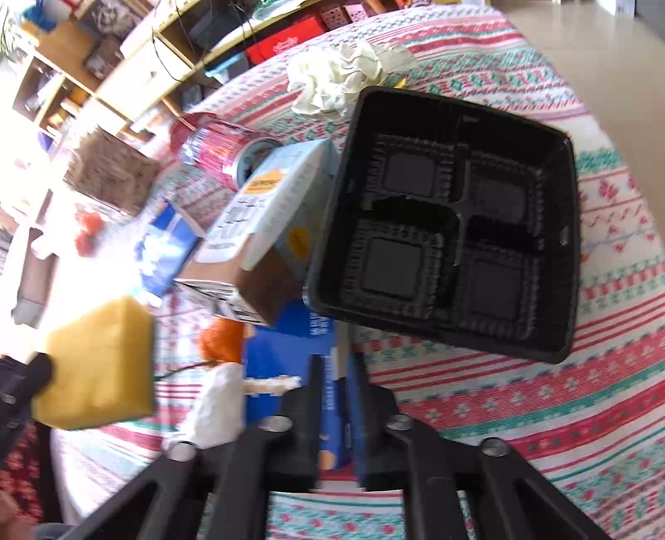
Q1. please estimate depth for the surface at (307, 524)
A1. 14.3 centimetres

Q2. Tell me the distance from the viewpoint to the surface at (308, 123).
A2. 23.7 centimetres

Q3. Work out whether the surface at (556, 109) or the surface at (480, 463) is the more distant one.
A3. The surface at (556, 109)

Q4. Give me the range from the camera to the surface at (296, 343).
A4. 14.9 centimetres

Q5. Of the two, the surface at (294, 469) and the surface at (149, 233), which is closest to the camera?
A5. The surface at (294, 469)

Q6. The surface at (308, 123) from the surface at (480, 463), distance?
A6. 25.8 centimetres

